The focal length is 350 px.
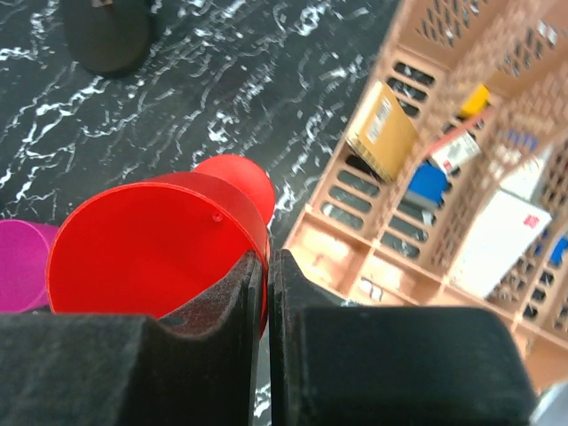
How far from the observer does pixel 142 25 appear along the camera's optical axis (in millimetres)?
479

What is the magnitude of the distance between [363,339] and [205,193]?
10.1cm

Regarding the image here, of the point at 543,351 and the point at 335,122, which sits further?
the point at 335,122

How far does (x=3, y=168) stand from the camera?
48.8cm

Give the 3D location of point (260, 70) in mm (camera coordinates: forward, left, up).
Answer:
(479, 33, 200)

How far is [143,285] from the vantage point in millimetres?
172

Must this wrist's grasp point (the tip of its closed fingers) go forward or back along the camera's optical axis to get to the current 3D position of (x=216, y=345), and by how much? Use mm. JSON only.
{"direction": "back", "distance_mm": 93}

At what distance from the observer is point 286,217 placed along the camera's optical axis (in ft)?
1.507

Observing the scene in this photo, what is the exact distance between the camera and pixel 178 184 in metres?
0.127

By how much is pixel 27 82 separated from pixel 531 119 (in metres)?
0.645

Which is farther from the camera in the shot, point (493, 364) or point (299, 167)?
point (299, 167)

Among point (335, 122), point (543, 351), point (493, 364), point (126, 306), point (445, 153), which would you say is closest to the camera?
point (493, 364)

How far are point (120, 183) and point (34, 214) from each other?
0.130 meters

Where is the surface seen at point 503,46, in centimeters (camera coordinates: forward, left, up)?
(25.5, -16.2, 12.5)

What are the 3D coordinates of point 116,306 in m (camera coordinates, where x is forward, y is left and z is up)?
(0.161, 0.078, -0.042)

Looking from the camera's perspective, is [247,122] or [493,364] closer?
[493,364]

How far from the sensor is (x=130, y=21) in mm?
480

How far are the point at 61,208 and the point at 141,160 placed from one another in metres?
0.130

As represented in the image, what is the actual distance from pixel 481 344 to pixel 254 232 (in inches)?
3.86

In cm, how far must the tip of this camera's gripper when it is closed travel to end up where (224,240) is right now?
4.3

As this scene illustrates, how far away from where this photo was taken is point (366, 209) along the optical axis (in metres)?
0.453

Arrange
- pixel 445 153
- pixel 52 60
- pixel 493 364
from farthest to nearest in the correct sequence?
pixel 52 60
pixel 445 153
pixel 493 364

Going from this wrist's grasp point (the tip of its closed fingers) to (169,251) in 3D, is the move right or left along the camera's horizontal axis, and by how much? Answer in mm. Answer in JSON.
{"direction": "left", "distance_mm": 51}

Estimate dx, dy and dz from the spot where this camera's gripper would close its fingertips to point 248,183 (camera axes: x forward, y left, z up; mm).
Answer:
(131, 21, 43)

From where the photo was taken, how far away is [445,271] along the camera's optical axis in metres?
0.366

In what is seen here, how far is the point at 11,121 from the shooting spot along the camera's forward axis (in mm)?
493

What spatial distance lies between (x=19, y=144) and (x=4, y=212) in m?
0.099
